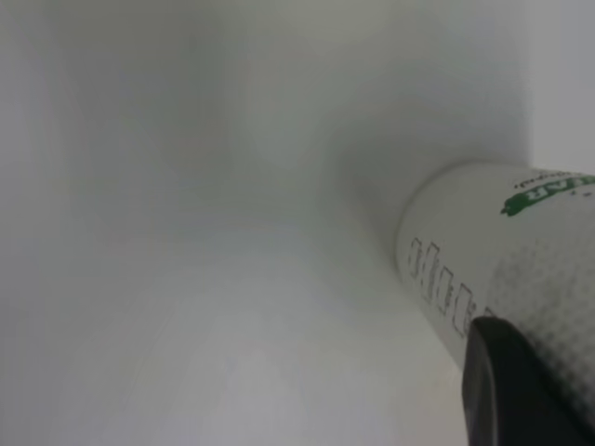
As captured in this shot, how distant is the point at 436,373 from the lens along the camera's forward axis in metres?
0.23

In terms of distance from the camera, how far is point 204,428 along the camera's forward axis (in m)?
0.21

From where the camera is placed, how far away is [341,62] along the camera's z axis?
0.609 ft

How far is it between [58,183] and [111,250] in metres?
0.03

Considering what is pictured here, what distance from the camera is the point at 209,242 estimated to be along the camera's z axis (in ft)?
0.63

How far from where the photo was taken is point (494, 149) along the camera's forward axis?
0.21 meters

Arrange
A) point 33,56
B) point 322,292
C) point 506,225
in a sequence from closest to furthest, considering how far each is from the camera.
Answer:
point 506,225 → point 33,56 → point 322,292

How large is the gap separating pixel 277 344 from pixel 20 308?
0.09 m

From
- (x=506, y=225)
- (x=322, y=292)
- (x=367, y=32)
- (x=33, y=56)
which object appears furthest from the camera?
(x=322, y=292)

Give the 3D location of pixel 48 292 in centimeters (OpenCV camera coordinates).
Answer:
(-8.0, 2.0, 18.1)

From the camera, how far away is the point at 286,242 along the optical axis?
0.650 feet

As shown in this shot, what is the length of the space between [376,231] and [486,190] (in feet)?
0.18

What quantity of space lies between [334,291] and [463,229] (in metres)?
0.07

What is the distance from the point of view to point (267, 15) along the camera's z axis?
175 mm

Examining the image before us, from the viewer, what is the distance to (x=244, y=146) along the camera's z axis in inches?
7.32

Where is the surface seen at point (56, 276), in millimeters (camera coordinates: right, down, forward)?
(-78, 15, 180)

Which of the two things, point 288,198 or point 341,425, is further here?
point 341,425

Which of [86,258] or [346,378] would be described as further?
[346,378]

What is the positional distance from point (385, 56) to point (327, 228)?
0.199 feet

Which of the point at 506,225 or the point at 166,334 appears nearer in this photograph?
the point at 506,225

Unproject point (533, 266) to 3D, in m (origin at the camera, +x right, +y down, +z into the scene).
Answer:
(0.048, 0.008, 0.120)

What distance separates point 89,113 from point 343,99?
7.9cm

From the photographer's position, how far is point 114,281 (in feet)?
0.61
